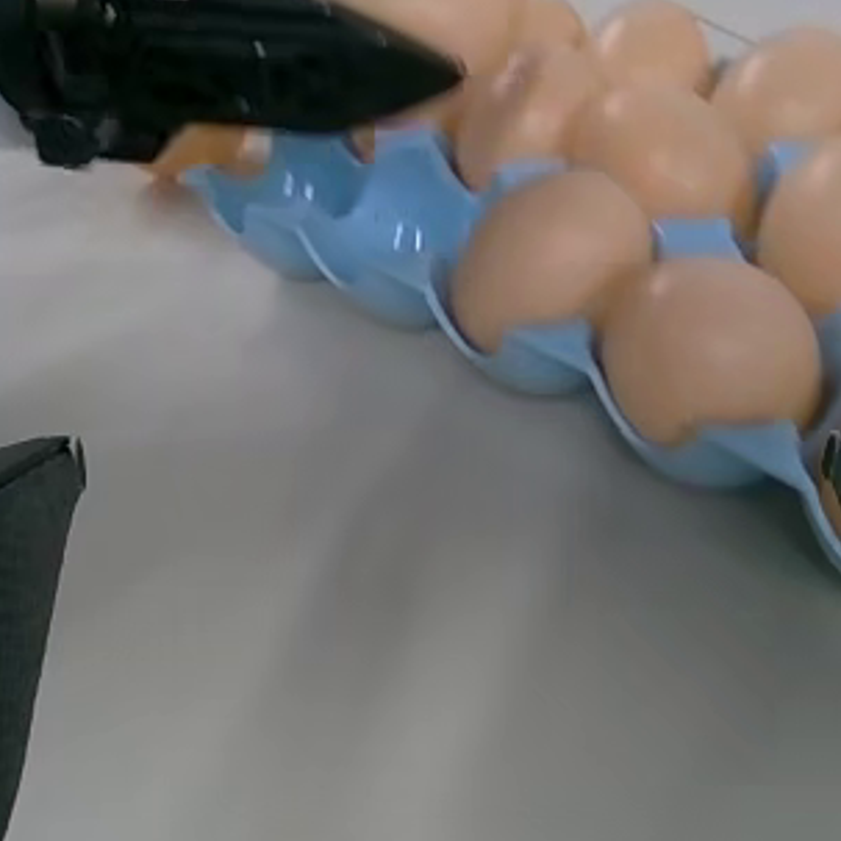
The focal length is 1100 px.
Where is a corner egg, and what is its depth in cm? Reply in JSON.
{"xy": [706, 345], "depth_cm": 20.4}
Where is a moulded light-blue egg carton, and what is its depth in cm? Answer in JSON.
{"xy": [342, 217], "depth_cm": 30.0}
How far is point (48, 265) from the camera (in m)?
0.34
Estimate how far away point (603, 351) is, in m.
0.22
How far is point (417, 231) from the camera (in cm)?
29.1
